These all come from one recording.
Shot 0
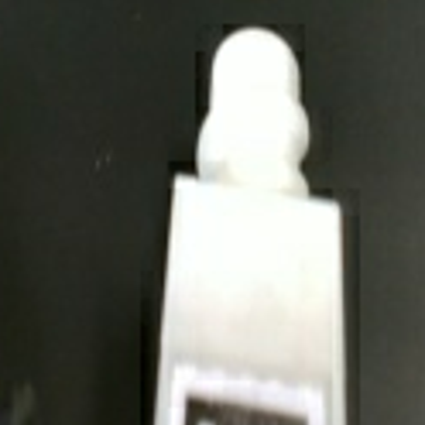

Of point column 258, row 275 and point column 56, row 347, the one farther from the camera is point column 56, row 347.
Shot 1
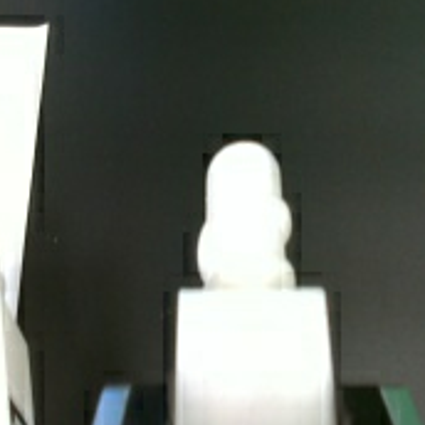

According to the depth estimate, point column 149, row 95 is 9 inches from the camera.
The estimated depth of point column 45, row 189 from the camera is 8 inches.
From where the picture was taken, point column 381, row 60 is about 9 inches away.
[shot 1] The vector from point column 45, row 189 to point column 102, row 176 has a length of 1 inch.
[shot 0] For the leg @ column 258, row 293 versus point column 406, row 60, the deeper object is point column 406, row 60.
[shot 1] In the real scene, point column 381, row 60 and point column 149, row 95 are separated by 6 inches, point to point.
